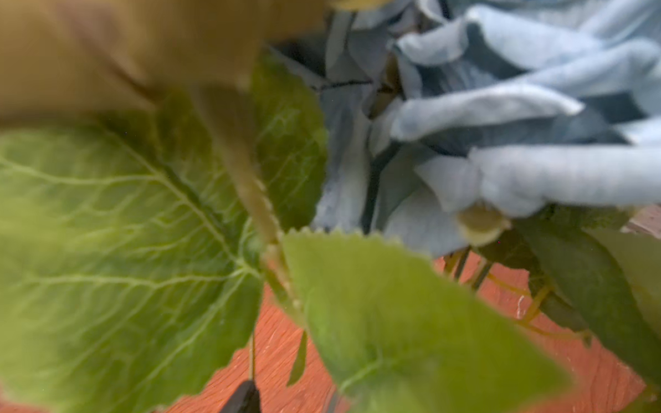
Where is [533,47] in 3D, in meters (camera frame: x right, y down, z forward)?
(0.032, -0.023, 0.055)

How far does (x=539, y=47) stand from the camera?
5.5 centimetres

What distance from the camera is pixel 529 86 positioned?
5.3 centimetres

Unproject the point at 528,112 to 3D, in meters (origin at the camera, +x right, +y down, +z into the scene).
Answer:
(0.030, -0.013, 0.054)

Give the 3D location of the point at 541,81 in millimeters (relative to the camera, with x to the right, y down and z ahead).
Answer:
(32, -18, 54)

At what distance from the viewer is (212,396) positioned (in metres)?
0.36

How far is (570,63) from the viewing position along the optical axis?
0.05 meters

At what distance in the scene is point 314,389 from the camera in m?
0.36

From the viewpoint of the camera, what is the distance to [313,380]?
0.37 metres

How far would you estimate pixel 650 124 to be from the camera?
50 mm

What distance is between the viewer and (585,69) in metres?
0.05

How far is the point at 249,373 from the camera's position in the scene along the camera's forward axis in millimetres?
370
